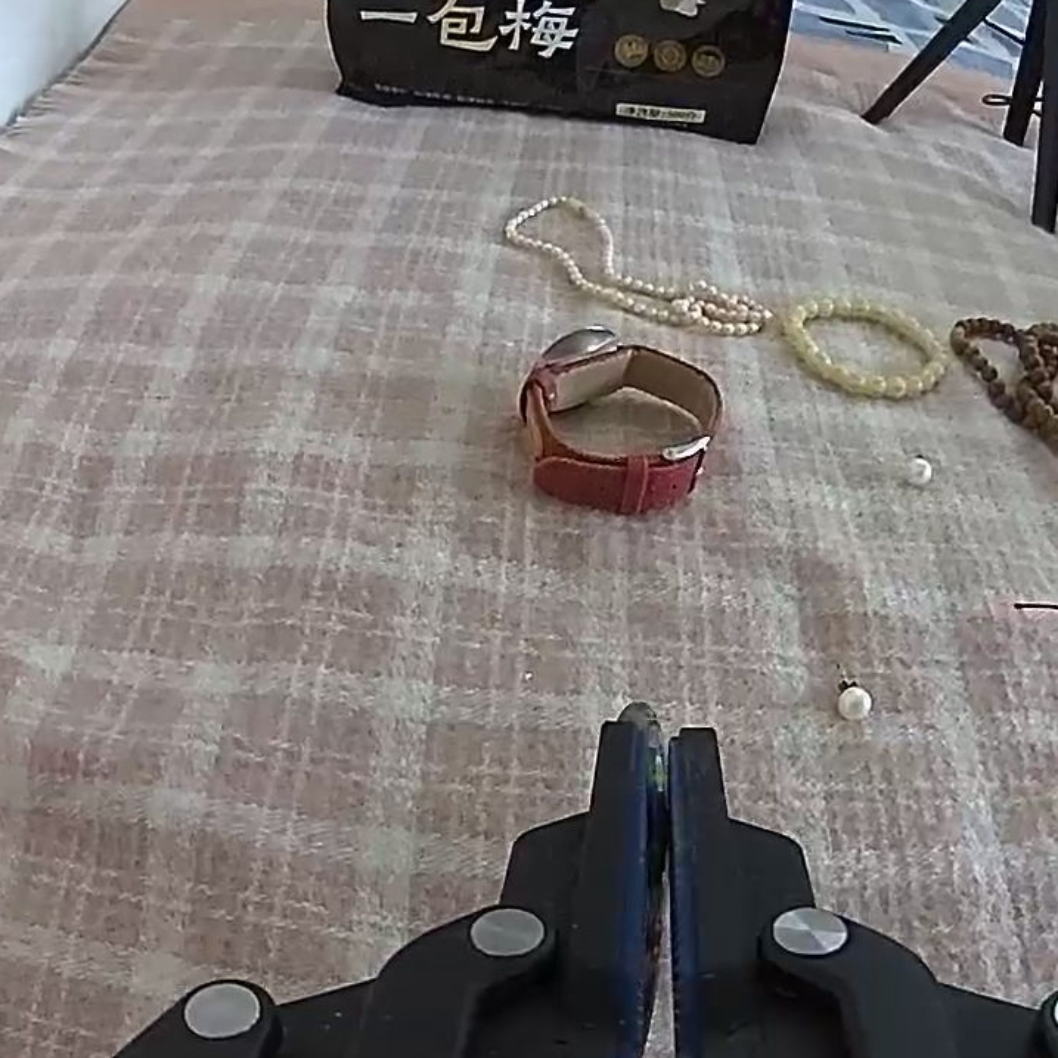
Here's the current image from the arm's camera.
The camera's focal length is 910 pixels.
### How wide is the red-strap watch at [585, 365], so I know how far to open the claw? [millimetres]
About 57 millimetres

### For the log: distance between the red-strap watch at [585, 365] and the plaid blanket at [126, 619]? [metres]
About 0.152 metres

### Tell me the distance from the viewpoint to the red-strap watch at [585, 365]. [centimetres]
About 27.4 centimetres

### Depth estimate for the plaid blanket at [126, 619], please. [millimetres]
About 209 millimetres

